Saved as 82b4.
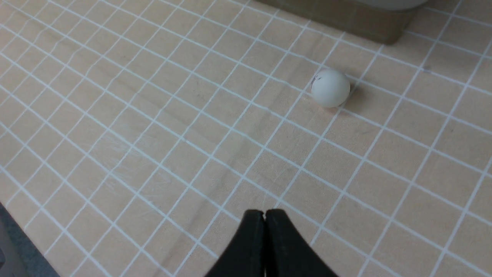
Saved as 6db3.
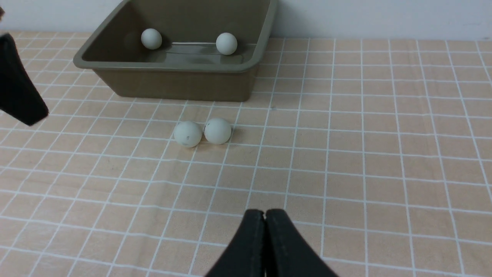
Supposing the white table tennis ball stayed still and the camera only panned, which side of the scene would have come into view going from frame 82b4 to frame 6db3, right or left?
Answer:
Right.
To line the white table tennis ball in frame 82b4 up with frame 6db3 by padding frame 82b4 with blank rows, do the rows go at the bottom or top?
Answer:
Top.
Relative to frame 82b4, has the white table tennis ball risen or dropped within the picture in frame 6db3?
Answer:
Dropped.
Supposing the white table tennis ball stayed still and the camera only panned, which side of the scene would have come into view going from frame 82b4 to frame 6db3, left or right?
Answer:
Right.
